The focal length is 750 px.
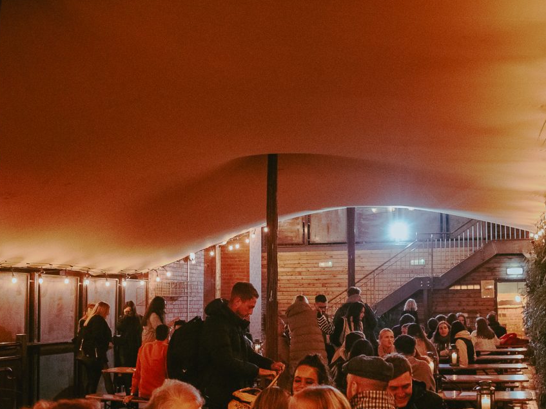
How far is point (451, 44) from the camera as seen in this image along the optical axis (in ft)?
15.8

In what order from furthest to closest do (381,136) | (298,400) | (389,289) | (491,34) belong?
(389,289), (381,136), (491,34), (298,400)

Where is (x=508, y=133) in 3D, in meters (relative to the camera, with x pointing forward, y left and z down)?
(6.71, -2.12, -0.64)

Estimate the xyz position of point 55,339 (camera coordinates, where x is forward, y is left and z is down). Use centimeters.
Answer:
(1279, 372, 231)

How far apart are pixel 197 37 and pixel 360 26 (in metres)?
1.08

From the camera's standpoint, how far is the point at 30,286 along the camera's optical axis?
1201 cm

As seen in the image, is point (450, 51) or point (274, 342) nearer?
point (450, 51)

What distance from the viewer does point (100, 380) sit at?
520 inches

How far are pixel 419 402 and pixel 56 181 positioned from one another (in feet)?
14.9

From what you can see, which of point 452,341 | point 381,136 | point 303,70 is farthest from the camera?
point 452,341

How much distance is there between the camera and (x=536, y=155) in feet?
24.2

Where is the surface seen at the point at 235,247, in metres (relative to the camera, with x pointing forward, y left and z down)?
(19.05, 0.95, 1.11)

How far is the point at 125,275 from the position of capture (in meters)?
14.8

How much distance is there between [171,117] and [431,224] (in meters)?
14.8

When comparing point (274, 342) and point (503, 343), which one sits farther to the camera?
point (503, 343)

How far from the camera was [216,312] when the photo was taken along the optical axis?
6.21 metres

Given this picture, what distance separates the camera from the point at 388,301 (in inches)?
743

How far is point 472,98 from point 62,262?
8388mm

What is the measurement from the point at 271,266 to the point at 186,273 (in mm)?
9434

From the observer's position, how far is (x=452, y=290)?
1869 cm

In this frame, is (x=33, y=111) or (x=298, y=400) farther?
(x=33, y=111)

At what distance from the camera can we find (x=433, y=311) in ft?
61.5

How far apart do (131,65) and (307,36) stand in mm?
1389
